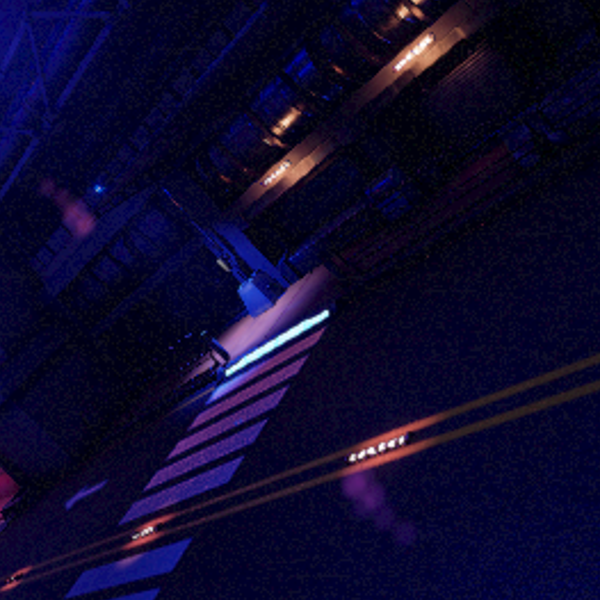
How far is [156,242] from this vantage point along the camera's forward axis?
24.5m

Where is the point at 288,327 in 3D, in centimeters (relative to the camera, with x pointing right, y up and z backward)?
(-38, -73, -1866)

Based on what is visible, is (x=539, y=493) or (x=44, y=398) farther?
(x=44, y=398)

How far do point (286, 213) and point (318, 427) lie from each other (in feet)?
36.5

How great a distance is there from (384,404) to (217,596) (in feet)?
12.1

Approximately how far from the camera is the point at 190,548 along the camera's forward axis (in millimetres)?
12010

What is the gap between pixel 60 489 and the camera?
83.2ft

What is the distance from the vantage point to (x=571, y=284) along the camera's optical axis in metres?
10.1

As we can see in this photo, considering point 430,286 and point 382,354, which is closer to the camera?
point 382,354

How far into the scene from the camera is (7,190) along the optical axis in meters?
23.6

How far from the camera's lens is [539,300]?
1036cm

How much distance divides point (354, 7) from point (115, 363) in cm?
1704

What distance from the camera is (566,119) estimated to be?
14.1 meters

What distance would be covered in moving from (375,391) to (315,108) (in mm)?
9845

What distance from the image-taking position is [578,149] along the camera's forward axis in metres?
13.6

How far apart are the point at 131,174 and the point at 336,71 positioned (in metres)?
5.76

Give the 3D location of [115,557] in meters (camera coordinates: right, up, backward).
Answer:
(-3.86, -5.36, -14.51)

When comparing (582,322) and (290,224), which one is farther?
(290,224)

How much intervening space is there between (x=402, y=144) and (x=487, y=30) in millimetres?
3268

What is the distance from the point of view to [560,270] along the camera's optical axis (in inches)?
419

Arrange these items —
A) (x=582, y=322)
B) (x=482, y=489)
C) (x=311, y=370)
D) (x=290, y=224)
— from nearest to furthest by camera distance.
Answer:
(x=482, y=489), (x=582, y=322), (x=311, y=370), (x=290, y=224)

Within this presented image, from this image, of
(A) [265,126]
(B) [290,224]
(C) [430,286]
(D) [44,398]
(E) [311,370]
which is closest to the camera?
(C) [430,286]

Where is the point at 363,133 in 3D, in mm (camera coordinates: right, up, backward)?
(1503, 4202, -19274)
